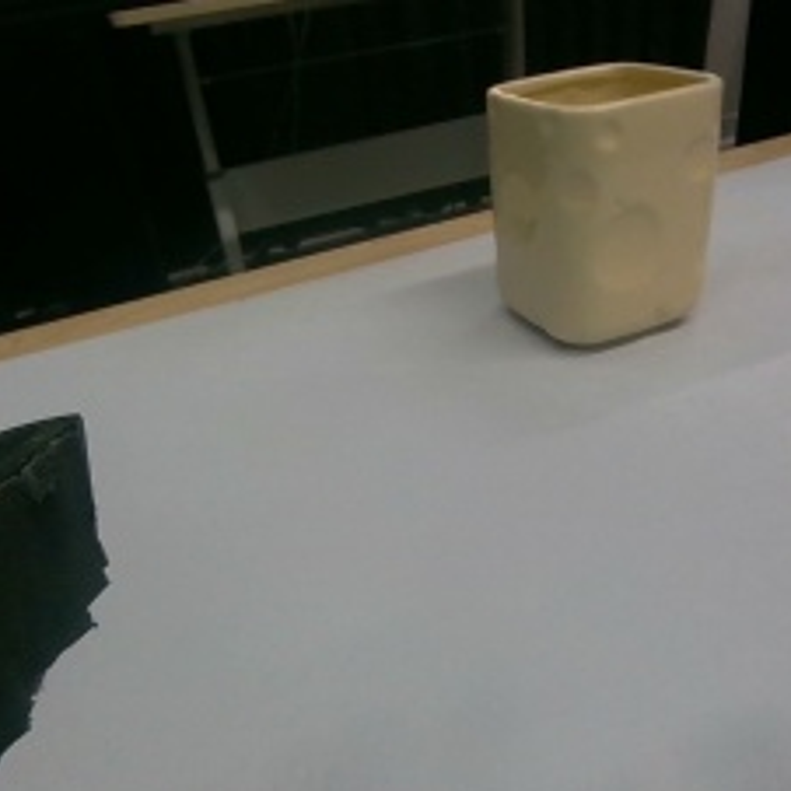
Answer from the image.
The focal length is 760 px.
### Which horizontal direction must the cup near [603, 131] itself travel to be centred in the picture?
left

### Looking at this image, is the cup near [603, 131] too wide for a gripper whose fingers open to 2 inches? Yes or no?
yes

